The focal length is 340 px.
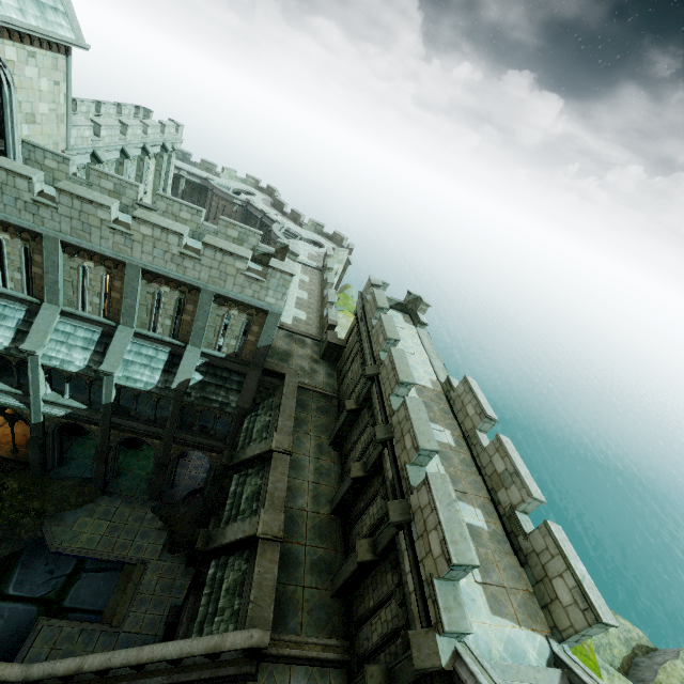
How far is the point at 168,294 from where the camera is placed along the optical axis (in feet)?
52.4

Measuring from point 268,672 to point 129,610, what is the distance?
12.0 m

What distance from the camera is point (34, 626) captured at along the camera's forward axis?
1527 cm

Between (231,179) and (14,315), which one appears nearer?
(14,315)

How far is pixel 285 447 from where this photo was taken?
14.4 m

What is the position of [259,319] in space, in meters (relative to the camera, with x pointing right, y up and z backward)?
(-4.08, 1.13, -16.84)

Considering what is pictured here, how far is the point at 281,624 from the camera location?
10.1 meters

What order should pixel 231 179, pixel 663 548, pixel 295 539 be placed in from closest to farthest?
pixel 295 539
pixel 231 179
pixel 663 548

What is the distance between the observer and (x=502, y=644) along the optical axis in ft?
24.5

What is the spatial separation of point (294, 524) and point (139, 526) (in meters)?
12.9

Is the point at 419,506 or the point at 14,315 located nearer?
the point at 419,506

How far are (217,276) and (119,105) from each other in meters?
23.9

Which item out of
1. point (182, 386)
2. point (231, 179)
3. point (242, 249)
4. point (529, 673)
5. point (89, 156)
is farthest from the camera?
point (231, 179)

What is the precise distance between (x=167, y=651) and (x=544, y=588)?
9.84m

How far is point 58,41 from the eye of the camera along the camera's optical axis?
47.9ft

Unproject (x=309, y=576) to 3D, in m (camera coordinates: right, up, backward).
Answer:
(-1.10, -7.88, -11.49)

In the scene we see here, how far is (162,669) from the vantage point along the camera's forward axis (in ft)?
31.0

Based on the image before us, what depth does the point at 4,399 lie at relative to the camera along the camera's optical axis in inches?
672

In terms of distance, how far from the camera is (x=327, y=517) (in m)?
13.5

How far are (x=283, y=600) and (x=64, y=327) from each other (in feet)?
50.6

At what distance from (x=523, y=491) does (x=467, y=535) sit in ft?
11.4

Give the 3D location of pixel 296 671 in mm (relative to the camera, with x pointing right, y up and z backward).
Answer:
(-1270, -9219, -9562)

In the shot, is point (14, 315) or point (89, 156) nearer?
point (14, 315)
